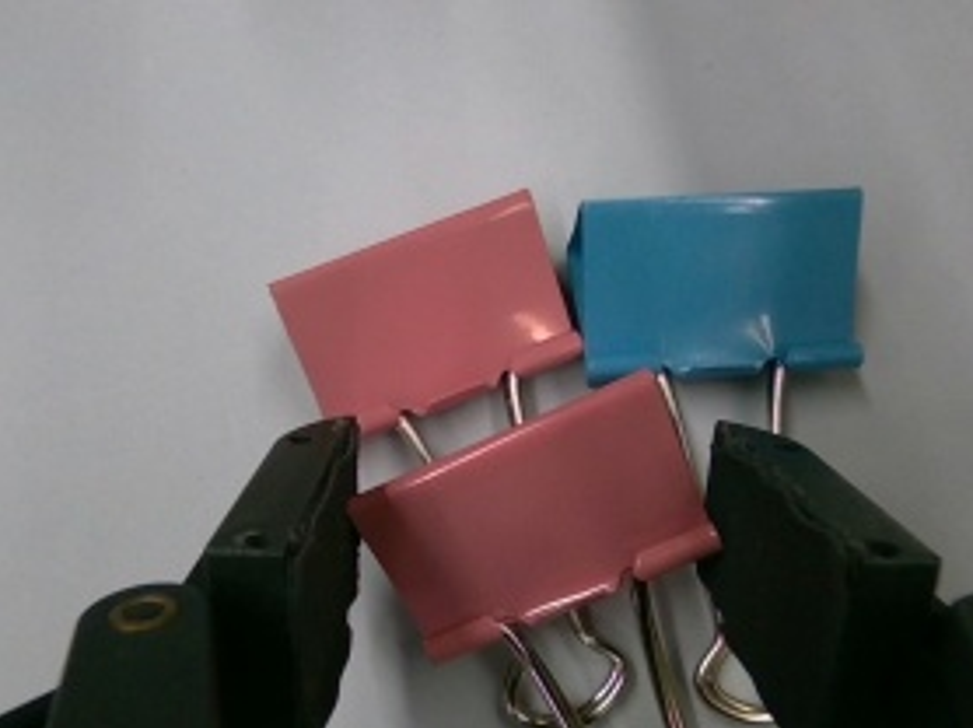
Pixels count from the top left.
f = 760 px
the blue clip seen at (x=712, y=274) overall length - 4 centimetres
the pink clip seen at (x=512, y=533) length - 4 centimetres
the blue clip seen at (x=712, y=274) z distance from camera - 11 centimetres
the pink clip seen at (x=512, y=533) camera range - 9 centimetres
